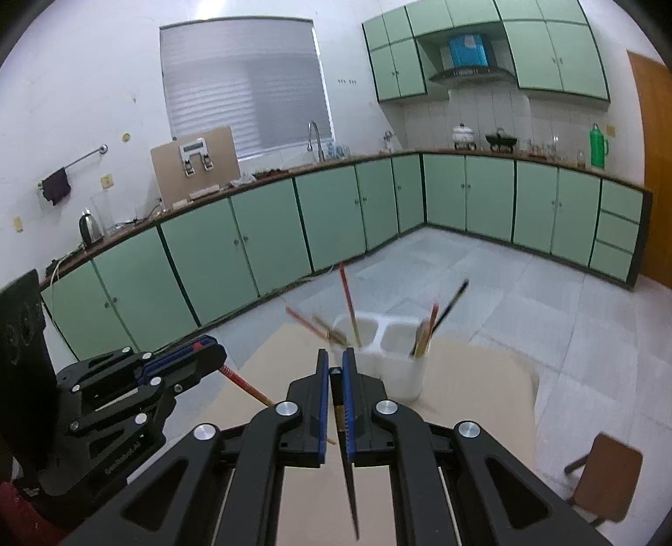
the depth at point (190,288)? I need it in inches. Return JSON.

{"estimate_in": 54.7}

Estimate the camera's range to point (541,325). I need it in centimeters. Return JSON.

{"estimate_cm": 108.7}

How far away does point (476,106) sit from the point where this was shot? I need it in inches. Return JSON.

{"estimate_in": 78.7}

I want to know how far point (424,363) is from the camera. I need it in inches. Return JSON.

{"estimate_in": 13.8}

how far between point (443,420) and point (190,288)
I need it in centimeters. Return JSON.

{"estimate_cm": 146.6}

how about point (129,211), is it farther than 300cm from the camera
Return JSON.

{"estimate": false}

